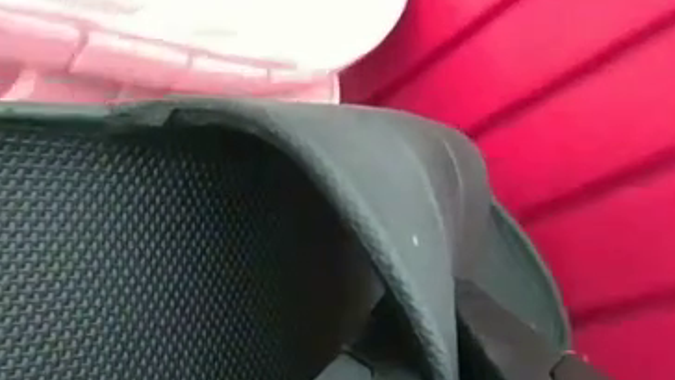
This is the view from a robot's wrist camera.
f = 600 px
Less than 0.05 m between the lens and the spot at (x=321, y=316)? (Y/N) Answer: N.
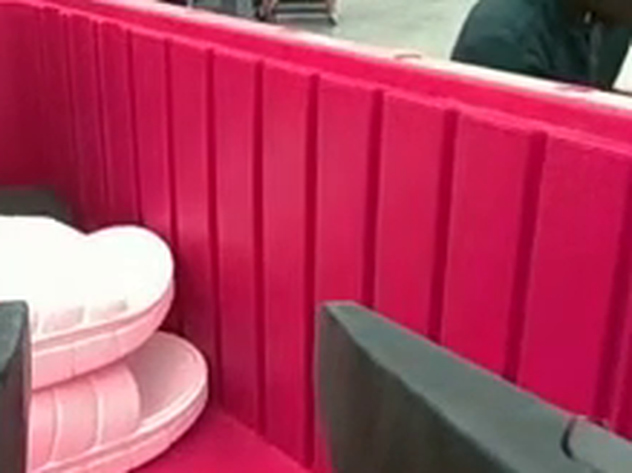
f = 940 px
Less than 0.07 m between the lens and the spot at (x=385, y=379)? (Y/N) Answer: N.
